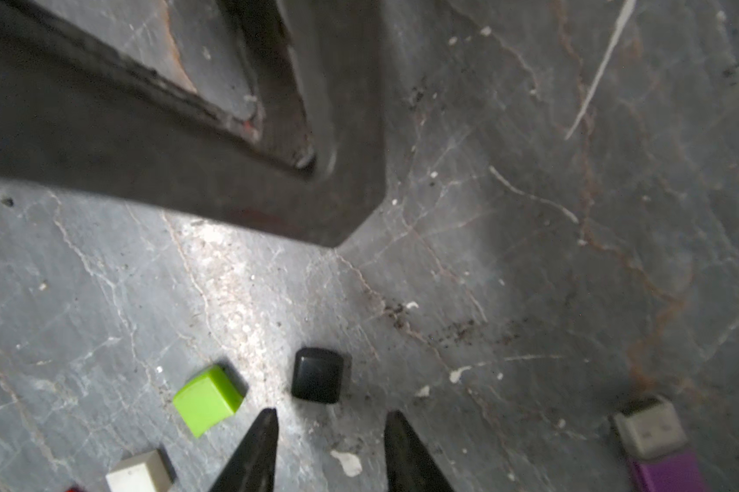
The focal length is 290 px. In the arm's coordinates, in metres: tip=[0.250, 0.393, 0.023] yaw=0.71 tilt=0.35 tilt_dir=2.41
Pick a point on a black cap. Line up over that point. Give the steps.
Black cap: pixel (319, 375)
Spot straight below the gripper: (339, 401)
Error right in the image ≈ -0.007 m
Error up in the image ≈ 0.012 m
Image right, in the arm's axes = (cos(yaw), sin(yaw)) = (cos(0.71), sin(0.71)) = (0.758, 0.652)
Image up, in the arm's axes = (-sin(yaw), cos(yaw)) = (-0.652, 0.758)
Move = error right * image right + error up * image up = -0.007 * (0.758, 0.652) + 0.012 * (-0.652, 0.758) = (-0.013, 0.005) m
Target = tip + move = (0.250, 0.393) + (-0.013, 0.005) = (0.237, 0.398) m
Distance to move = sqrt((-0.013)^2 + 0.005^2) = 0.014 m
Already lined up (within 0.02 m)? 0.014 < 0.02, so yes
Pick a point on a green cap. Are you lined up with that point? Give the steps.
Green cap: pixel (208, 400)
Spot straight below the gripper: (339, 401)
Error right in the image ≈ -0.046 m
Error up in the image ≈ 0.002 m
Image right, in the arm's axes = (cos(yaw), sin(yaw)) = (cos(0.71), sin(0.71)) = (0.758, 0.652)
Image up, in the arm's axes = (-sin(yaw), cos(yaw)) = (-0.652, 0.758)
Move = error right * image right + error up * image up = -0.046 * (0.758, 0.652) + 0.002 * (-0.652, 0.758) = (-0.036, -0.028) m
Target = tip + move = (0.250, 0.393) + (-0.036, -0.028) = (0.214, 0.365) m
Distance to move = sqrt((-0.036)^2 + (-0.028)^2) = 0.046 m
Lined up (within 0.02 m)? 0.046 >= 0.02, so no
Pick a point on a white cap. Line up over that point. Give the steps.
White cap: pixel (138, 481)
Spot straight below the gripper: (339, 401)
Error right in the image ≈ -0.075 m
Error up in the image ≈ -0.030 m
Image right, in the arm's axes = (cos(yaw), sin(yaw)) = (cos(0.71), sin(0.71)) = (0.758, 0.652)
Image up, in the arm's axes = (-sin(yaw), cos(yaw)) = (-0.652, 0.758)
Move = error right * image right + error up * image up = -0.075 * (0.758, 0.652) + (-0.030) * (-0.652, 0.758) = (-0.037, -0.072) m
Target = tip + move = (0.250, 0.393) + (-0.037, -0.072) = (0.213, 0.321) m
Distance to move = sqrt((-0.037)^2 + (-0.072)^2) = 0.081 m
Already lined up (within 0.02 m)? 0.081 >= 0.02, so no
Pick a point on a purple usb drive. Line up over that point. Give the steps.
Purple usb drive: pixel (664, 465)
Spot straight below the gripper: (339, 401)
Error right in the image ≈ 0.105 m
Error up in the image ≈ -0.011 m
Image right, in the arm's axes = (cos(yaw), sin(yaw)) = (cos(0.71), sin(0.71)) = (0.758, 0.652)
Image up, in the arm's axes = (-sin(yaw), cos(yaw)) = (-0.652, 0.758)
Move = error right * image right + error up * image up = 0.105 * (0.758, 0.652) + (-0.011) * (-0.652, 0.758) = (0.087, 0.060) m
Target = tip + move = (0.250, 0.393) + (0.087, 0.060) = (0.337, 0.453) m
Distance to move = sqrt(0.087^2 + 0.060^2) = 0.106 m
Already lined up (within 0.02 m)? 0.106 >= 0.02, so no
